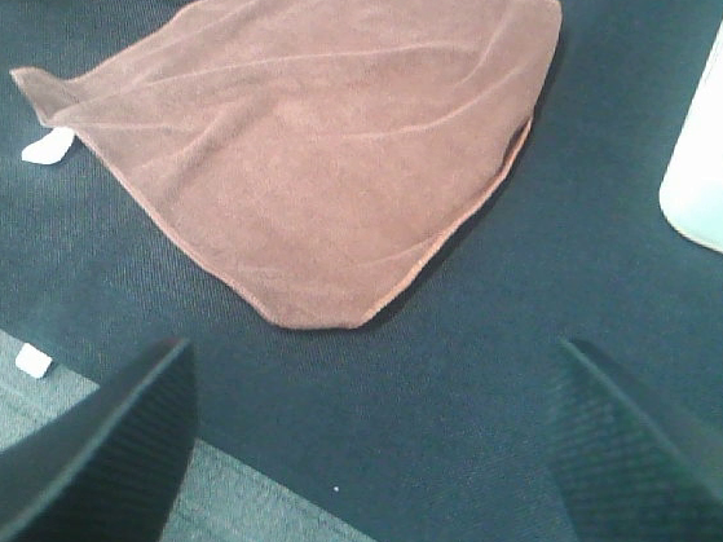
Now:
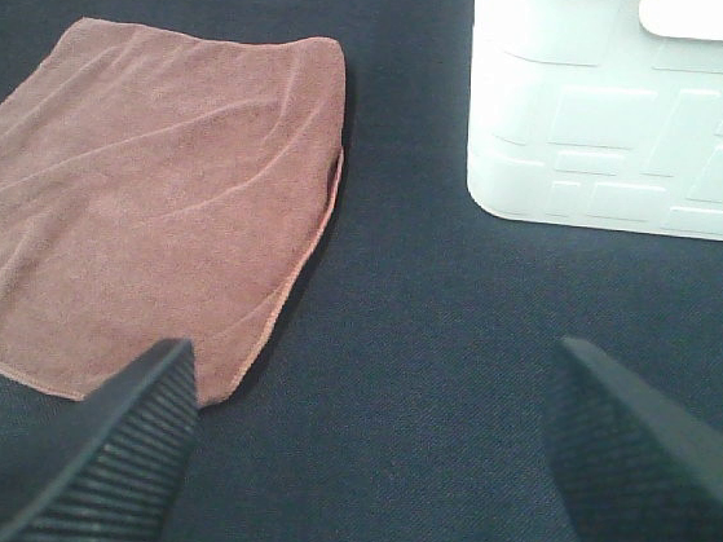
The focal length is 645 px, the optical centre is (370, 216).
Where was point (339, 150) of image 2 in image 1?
[528, 118]
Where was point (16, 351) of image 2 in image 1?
[185, 222]
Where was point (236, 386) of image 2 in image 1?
[368, 319]
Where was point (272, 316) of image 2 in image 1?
[418, 264]
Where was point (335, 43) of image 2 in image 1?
[556, 4]
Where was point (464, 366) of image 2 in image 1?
hidden
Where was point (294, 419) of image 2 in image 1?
[413, 369]
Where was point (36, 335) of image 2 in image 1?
[205, 213]
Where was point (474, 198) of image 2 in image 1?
[661, 207]
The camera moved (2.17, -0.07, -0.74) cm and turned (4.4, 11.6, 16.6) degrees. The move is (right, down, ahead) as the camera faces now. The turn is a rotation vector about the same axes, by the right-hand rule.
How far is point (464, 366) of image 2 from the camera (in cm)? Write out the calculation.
In image 1: hidden, so can't triangulate
Depth by eye ≈ 37.5 cm
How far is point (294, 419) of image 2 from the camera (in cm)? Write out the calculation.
In image 1: (413, 369)
Lens distortion: small
With the camera's turn undone = (413, 369) rotated by (-4.4, -11.6, -16.6) degrees = (333, 422)
Shift in x = 333 - 294 = 39 px
Pixels from centre = 333 - 370 = -37 px
Depth = (focal length * move right - pixels from centre * move ahead) / shift = (645 * 2.17 - (-37) * (-0.74)) / 39 = (1399.65 - 27.38) / 39 = 1372.27 / 39 = 35.2 cm
